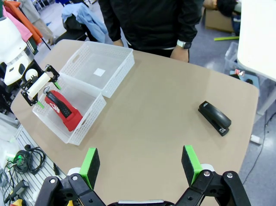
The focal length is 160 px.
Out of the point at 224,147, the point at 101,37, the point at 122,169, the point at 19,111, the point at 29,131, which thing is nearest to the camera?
the point at 224,147

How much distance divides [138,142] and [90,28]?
2004mm

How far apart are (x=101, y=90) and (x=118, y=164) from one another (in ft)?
0.829

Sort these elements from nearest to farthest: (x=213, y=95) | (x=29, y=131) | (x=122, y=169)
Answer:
(x=122, y=169) → (x=213, y=95) → (x=29, y=131)

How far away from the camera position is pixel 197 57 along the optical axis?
1.763 metres

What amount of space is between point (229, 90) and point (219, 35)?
1.861 meters

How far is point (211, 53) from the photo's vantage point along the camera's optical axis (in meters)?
1.741

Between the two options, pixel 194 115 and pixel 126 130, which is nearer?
pixel 194 115

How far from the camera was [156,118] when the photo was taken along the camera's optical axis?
51.1 centimetres

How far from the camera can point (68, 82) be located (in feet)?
2.156

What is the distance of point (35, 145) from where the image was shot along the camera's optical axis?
754 millimetres

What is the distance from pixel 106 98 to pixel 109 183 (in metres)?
0.318

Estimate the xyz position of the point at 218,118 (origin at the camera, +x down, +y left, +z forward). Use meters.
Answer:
(0.037, -0.227, 0.403)

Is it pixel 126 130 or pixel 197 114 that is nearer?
pixel 197 114

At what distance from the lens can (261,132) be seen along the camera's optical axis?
1155 mm

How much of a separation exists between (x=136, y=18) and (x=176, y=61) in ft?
0.820

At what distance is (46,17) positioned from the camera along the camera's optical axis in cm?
352.1

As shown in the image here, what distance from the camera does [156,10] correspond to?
533 millimetres

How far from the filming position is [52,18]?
3284 millimetres

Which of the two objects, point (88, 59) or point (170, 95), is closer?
point (170, 95)

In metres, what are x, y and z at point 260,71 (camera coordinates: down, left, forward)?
(-0.143, -0.505, 0.492)

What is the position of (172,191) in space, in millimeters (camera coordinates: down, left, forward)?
(243, -97, 391)

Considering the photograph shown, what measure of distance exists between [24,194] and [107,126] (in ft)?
2.280
